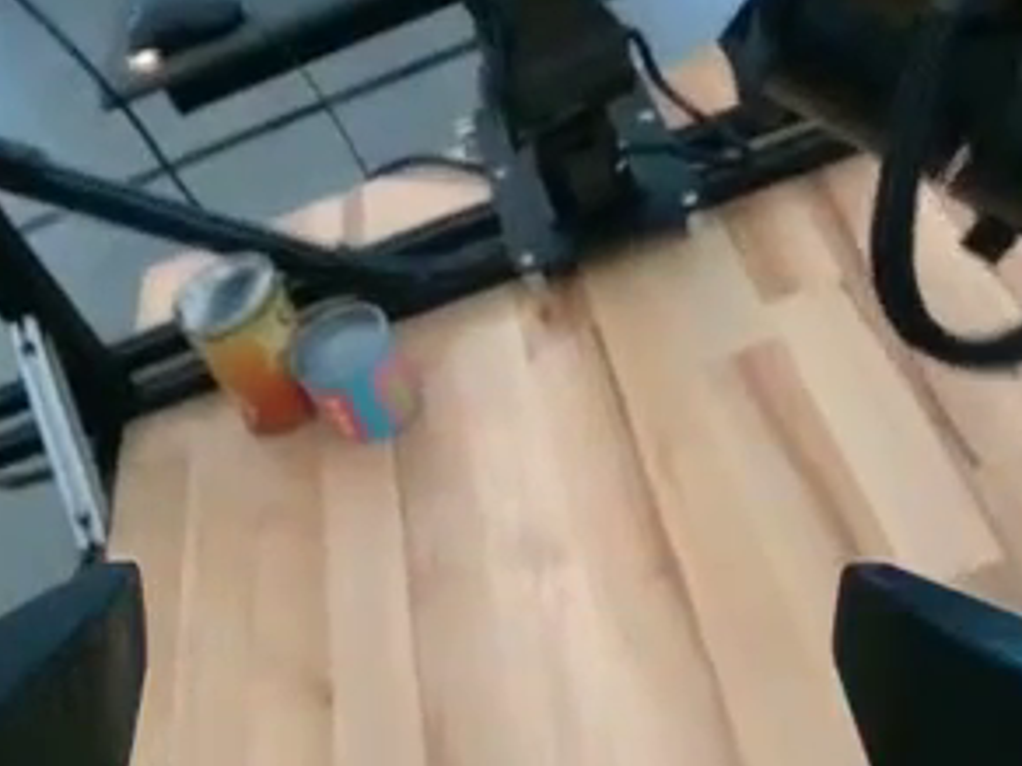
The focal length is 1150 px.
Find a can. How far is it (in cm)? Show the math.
Location: (236, 309)
Endpoints: (211, 264), (292, 427)
Span in the image = √((292 - 211)² + (427 - 264)²) = 182 px
Physical span ≈ 11.3 cm
Depth = focal length × physical span / span in the image = 1150 × 11.3 / 182 = 71.4 cm
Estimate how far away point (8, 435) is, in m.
0.829
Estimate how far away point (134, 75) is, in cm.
106.2
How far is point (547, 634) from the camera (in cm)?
55.5
